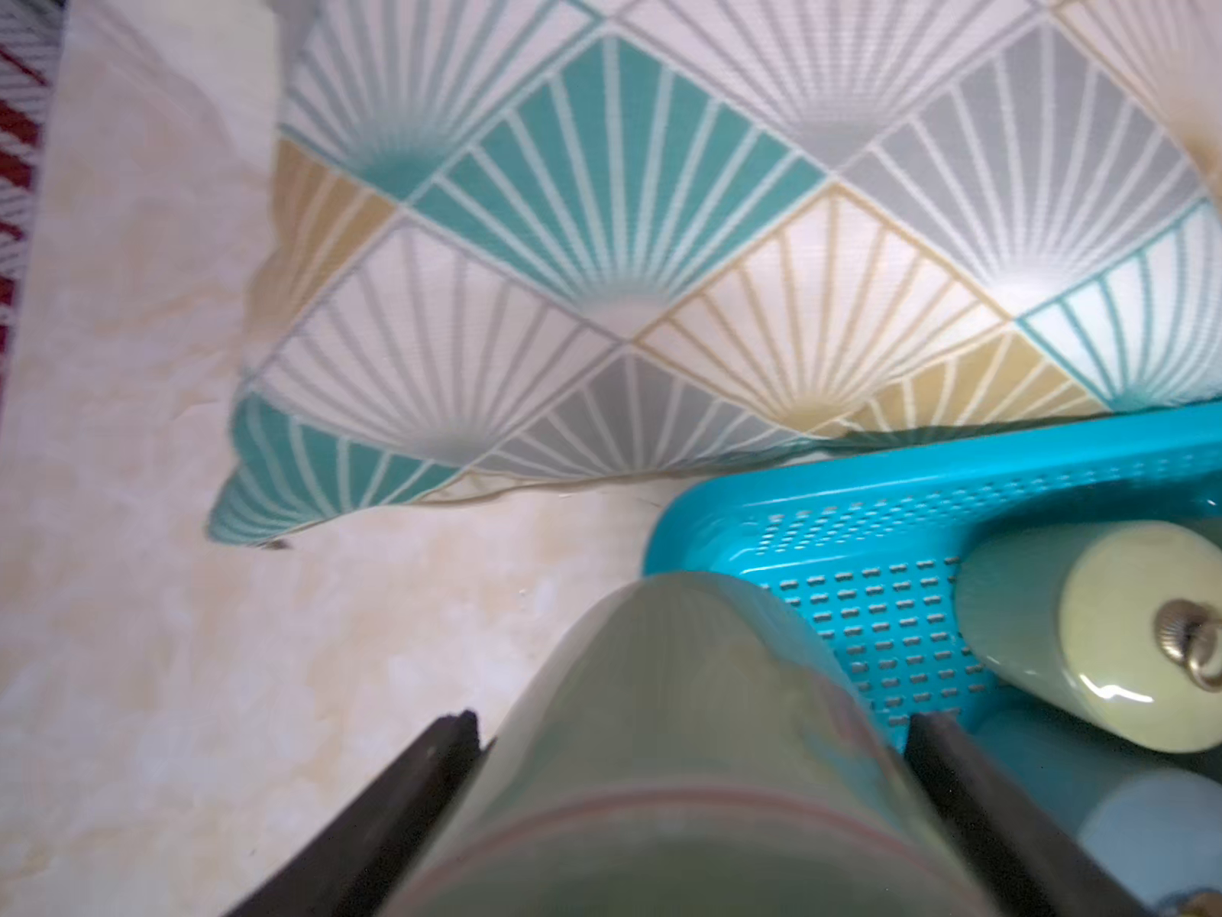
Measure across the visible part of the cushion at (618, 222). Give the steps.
Real size ≈ 30.5 cm
Edges: (266, 276), (1216, 132)
Size in the image = √((1216 − 266)² + (276 − 132)²) = 961 px
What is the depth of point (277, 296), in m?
0.159
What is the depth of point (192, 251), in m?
0.304
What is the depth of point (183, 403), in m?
0.293
